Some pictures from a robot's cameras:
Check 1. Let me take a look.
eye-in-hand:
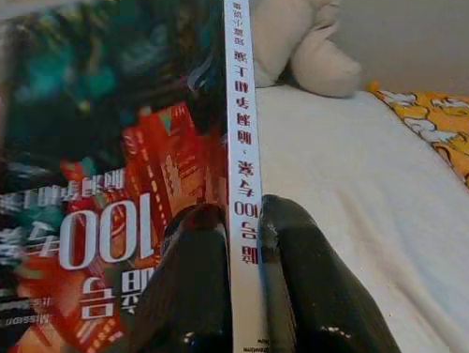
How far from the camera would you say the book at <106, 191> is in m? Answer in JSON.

{"estimate_m": 0.140}

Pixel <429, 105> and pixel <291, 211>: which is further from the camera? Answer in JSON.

{"estimate": "pixel <429, 105>"}

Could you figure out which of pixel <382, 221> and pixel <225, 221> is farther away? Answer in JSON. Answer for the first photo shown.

{"estimate": "pixel <382, 221>"}

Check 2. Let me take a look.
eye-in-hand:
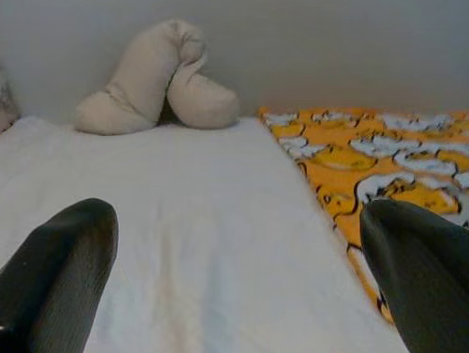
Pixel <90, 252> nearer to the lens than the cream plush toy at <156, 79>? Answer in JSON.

{"estimate": true}

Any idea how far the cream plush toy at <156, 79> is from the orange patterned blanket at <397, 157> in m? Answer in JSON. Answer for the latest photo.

{"estimate_m": 0.627}

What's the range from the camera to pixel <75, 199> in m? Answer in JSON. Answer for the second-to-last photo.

{"estimate_m": 0.143}

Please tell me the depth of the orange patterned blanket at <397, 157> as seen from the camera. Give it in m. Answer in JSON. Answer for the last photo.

{"estimate_m": 0.786}

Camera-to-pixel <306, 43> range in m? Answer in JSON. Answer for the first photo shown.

{"estimate_m": 1.067}

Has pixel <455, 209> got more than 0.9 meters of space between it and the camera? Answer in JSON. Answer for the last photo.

{"estimate": false}

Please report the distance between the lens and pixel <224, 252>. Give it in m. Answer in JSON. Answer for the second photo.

{"estimate_m": 0.463}

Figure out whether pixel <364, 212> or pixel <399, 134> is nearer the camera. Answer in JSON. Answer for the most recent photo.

{"estimate": "pixel <364, 212>"}

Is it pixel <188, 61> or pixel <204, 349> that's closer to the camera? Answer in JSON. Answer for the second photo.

{"estimate": "pixel <204, 349>"}

